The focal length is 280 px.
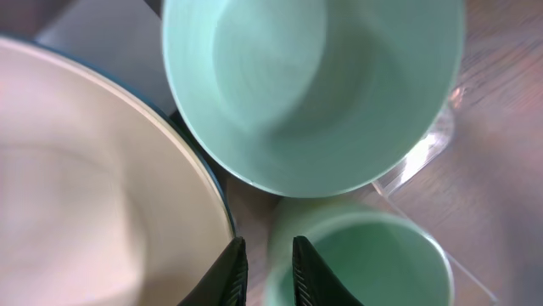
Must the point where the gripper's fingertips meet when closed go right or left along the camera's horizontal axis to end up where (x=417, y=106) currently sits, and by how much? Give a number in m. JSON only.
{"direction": "right", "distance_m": 0.068}

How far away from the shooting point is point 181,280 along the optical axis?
0.16 metres

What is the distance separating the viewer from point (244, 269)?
85mm

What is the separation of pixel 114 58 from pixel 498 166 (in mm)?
293

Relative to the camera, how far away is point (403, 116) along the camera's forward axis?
132 millimetres

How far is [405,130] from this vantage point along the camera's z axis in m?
0.13

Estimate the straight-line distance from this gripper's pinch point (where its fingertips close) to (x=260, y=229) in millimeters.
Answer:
106

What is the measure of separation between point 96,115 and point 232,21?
77 millimetres

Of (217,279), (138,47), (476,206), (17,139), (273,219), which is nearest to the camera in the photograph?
(217,279)

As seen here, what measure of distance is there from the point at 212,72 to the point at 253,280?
0.505 feet

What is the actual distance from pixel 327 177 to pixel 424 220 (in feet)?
0.47

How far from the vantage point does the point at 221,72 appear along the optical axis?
145 mm

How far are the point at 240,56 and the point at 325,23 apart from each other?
0.05 metres

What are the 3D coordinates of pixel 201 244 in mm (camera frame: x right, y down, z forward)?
(-37, 47, 142)

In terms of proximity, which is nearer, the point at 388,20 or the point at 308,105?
the point at 388,20

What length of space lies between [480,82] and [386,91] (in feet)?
0.37

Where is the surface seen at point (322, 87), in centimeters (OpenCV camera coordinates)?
(2.9, -3.8, 15.9)

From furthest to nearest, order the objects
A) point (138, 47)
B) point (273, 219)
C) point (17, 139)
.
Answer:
point (273, 219), point (138, 47), point (17, 139)

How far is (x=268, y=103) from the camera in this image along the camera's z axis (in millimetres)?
156

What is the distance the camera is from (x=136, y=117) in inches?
4.33

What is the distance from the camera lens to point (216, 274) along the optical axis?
6.8 cm

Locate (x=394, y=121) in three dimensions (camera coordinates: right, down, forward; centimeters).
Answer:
(6.0, -1.6, 13.5)

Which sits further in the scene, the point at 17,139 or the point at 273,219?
the point at 273,219

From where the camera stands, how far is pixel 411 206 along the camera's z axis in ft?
0.72

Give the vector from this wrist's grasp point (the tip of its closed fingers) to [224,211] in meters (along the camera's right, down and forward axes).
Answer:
(-0.020, -0.008, 0.027)

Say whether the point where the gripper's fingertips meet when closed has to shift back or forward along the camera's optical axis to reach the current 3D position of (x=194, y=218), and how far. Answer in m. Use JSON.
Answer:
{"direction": "forward", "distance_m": 0.043}

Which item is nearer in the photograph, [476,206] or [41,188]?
[41,188]
